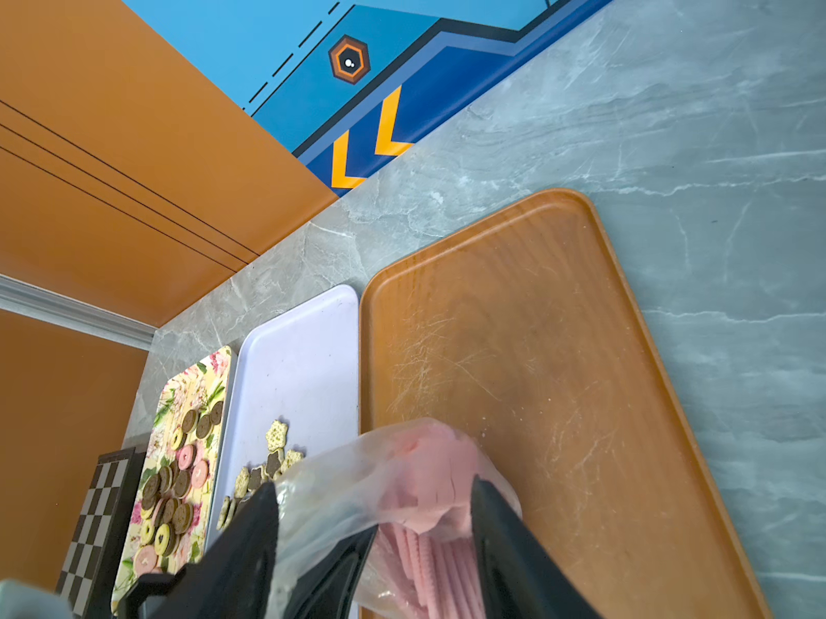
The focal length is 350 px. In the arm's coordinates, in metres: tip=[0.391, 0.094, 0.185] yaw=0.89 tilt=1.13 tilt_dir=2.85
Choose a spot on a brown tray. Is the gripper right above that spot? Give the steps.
Brown tray: at (507, 344)
Where the gripper would land: (552, 513)
Gap right in the image ≈ -0.007 m
Gap up in the image ≈ 0.104 m
Image right, in the arm's axes = (cos(yaw), sin(yaw)) = (cos(0.89), sin(0.89)) = (0.629, 0.777)
Image up, in the arm's axes = (-sin(yaw), cos(yaw)) = (-0.777, 0.629)
Move = gap right × image right + gap up × image up = -0.007 × (0.629, 0.777) + 0.104 × (-0.777, 0.629) = (-0.085, 0.060) m
Target = tip + move = (0.391, 0.094) + (-0.085, 0.060) = (0.306, 0.154) m
Distance to move = √((-0.085)² + 0.060²) = 0.104 m
Lined up (within 0.02 m)? 0.104 ≥ 0.02, so no
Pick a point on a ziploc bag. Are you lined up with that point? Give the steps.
Ziploc bag: at (387, 491)
Where the gripper would land: (552, 513)
Gap right in the image ≈ -0.031 m
Gap up in the image ≈ 0.006 m
Image right, in the arm's axes = (cos(yaw), sin(yaw)) = (cos(0.89), sin(0.89)) = (0.629, 0.777)
Image up, in the arm's axes = (-sin(yaw), cos(yaw)) = (-0.777, 0.629)
Move = gap right × image right + gap up × image up = -0.031 × (0.629, 0.777) + 0.006 × (-0.777, 0.629) = (-0.024, -0.020) m
Target = tip + move = (0.391, 0.094) + (-0.024, -0.020) = (0.367, 0.074) m
Distance to move = √((-0.024)² + (-0.020)²) = 0.031 m
Lined up (within 0.02 m)? 0.031 ≥ 0.02, so no
